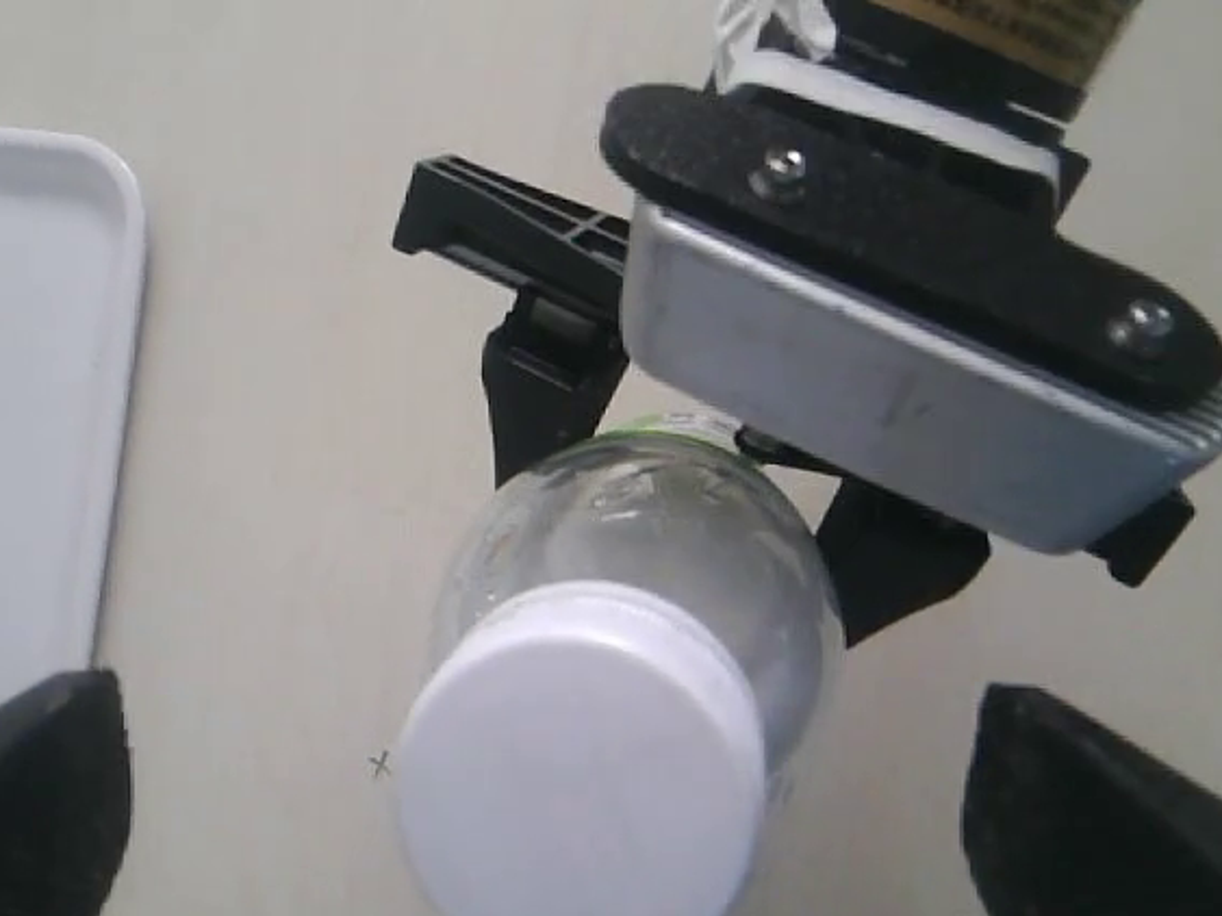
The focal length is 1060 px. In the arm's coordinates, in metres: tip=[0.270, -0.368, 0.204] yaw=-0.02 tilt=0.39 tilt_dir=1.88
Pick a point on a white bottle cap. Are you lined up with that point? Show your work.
White bottle cap: at (580, 789)
Going straight down, the gripper lands at: (564, 757)
Offset right in the image ≈ 0.003 m
Offset up in the image ≈ 0.001 m
Image right, in the arm's axes = (cos(yaw), sin(yaw)) = (cos(-0.02), sin(-0.02)) = (1.000, -0.020)
Image up, in the arm's axes = (-sin(yaw), cos(yaw)) = (0.020, 1.000)
Move = offset right × image right + offset up × image up = 0.003 × (1.000, -0.020) + 0.001 × (0.020, 1.000) = (0.003, 0.001) m
New position = tip + move = (0.270, -0.368) + (0.003, 0.001) = (0.273, -0.367) m
Distance to move = √(0.003² + 0.001²) = 0.003 m
Lined up (within 0.02 m)? 0.003 < 0.02, so yes
